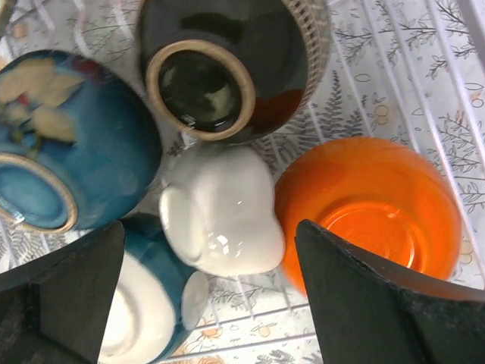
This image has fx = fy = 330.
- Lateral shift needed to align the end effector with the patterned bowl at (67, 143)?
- Around 0.076 meters to the left.
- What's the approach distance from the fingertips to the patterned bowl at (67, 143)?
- Estimated 0.046 meters.
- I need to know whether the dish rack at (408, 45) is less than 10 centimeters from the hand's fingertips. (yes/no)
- no
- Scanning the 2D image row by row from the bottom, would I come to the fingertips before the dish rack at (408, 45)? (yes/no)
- Yes.
